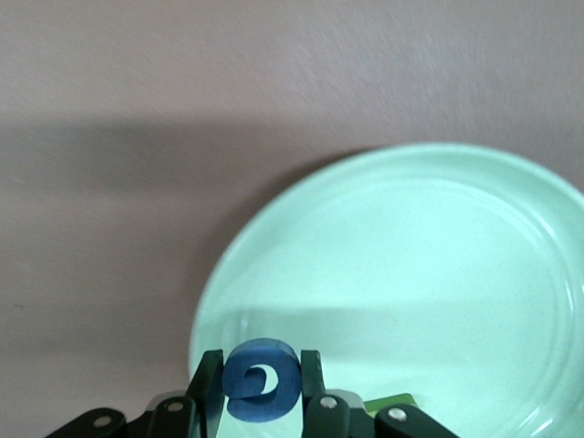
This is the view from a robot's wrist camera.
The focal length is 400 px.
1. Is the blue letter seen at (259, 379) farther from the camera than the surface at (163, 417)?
yep
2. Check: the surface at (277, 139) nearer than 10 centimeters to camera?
nope
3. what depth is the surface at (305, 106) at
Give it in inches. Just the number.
6.7
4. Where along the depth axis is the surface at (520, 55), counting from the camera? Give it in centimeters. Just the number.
16.8
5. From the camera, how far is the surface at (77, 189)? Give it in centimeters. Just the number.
17.6
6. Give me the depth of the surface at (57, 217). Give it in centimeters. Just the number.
17.9
